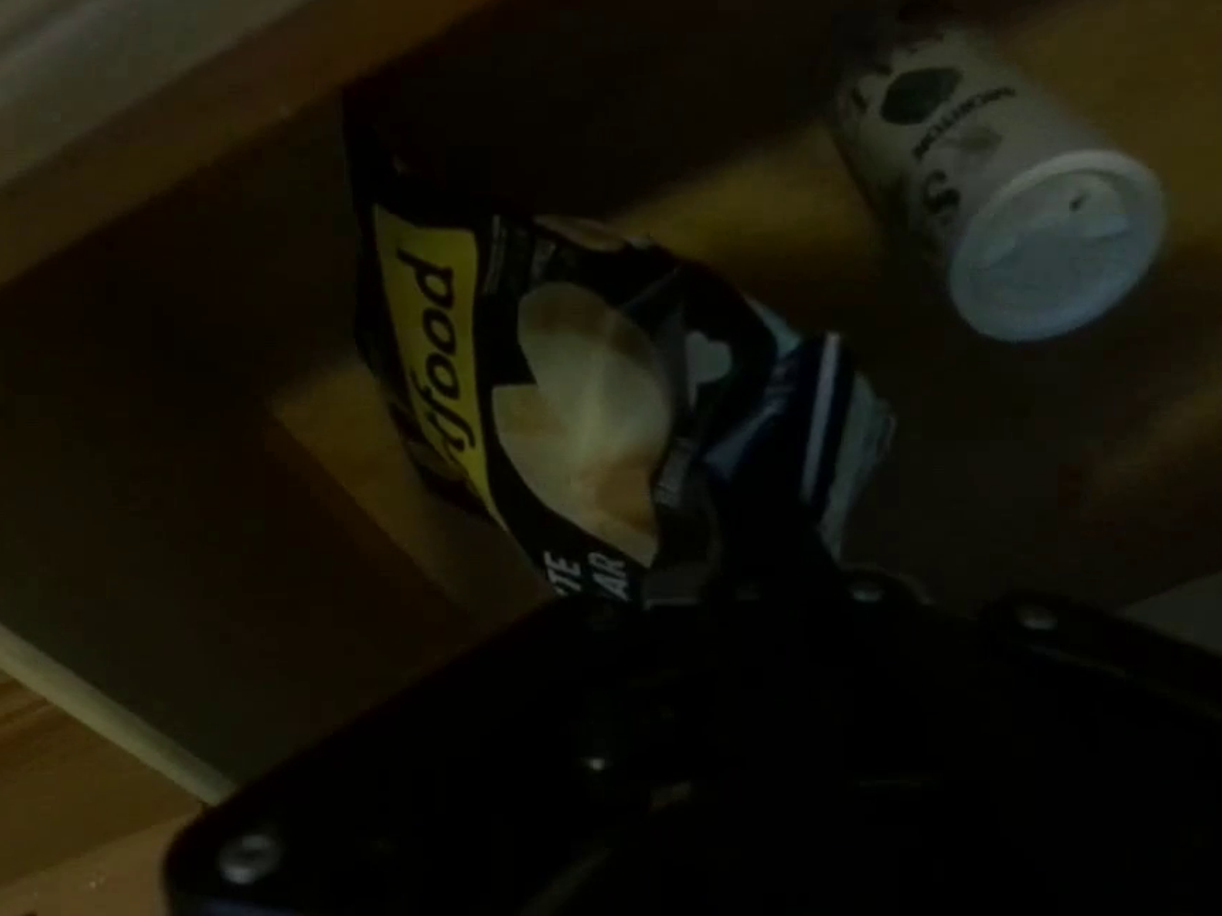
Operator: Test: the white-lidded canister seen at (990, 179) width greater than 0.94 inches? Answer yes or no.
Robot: yes
